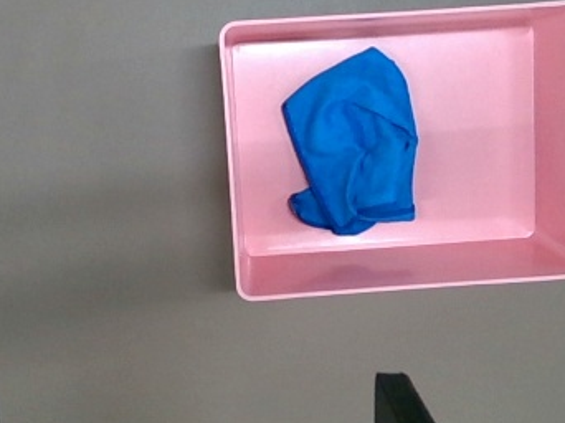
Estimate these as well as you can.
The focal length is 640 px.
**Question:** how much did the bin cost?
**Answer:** can't tell from the photo

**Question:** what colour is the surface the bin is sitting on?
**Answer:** the surface is grey.

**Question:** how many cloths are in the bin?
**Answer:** there's one cloth in the bin.

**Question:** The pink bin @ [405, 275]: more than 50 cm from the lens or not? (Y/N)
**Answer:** Y.

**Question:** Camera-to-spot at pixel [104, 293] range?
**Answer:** About 65.3 cm.

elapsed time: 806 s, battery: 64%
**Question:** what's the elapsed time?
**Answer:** the elapsed time is 806 s.

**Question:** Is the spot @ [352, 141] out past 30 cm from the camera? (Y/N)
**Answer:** Y.

